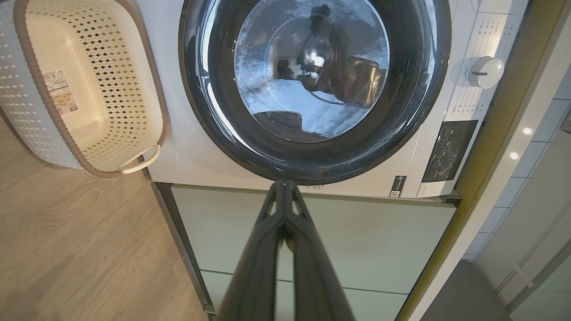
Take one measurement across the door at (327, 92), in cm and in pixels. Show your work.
Physical size ≈ 47.4 cm
Edges: (186, 92), (438, 92)
Size in the image = 438 − 186 = 252 px
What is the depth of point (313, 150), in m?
0.480
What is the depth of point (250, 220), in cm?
65.9
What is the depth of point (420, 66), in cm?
35.8
